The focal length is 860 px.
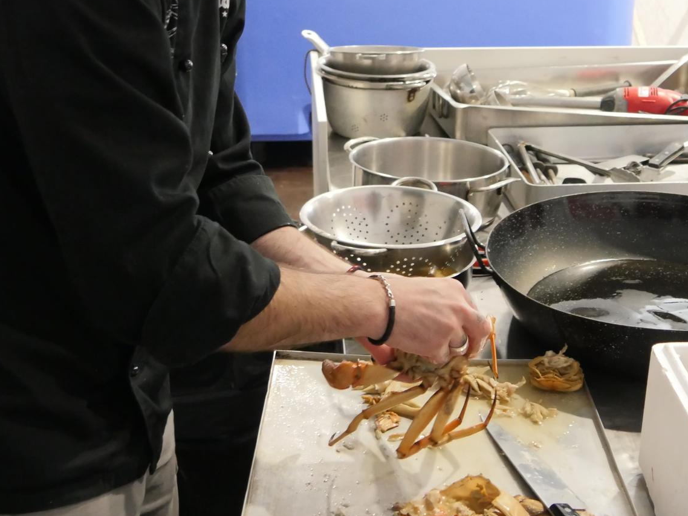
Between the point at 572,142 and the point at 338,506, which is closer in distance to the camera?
the point at 338,506

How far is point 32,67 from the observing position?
0.98 meters

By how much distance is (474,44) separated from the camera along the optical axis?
5130 mm

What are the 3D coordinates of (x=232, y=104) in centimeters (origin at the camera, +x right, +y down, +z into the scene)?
(-22, -30, 169)

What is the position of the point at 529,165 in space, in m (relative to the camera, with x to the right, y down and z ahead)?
(0.49, -0.24, 2.22)

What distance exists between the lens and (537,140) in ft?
7.82

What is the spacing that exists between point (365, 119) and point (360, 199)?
698 millimetres

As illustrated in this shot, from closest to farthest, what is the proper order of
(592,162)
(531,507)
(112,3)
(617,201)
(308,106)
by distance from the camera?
(112,3), (531,507), (617,201), (592,162), (308,106)

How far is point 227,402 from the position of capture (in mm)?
2510

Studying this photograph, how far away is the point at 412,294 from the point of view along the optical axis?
1297 mm

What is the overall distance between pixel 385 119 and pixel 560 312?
1.27m

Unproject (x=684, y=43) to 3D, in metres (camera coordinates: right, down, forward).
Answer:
(2.79, -1.76, 6.73)

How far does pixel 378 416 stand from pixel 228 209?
51cm

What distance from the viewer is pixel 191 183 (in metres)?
1.26

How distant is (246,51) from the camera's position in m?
5.19

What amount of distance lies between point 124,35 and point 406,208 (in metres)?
0.96

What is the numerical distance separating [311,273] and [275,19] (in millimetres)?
4059

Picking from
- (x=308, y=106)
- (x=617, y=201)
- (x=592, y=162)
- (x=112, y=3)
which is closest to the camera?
(x=112, y=3)

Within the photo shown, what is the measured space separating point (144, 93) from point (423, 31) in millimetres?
4366

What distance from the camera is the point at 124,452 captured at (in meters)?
1.35

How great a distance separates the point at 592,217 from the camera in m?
1.80

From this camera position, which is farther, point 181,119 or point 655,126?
point 655,126

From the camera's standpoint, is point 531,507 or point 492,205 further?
point 492,205
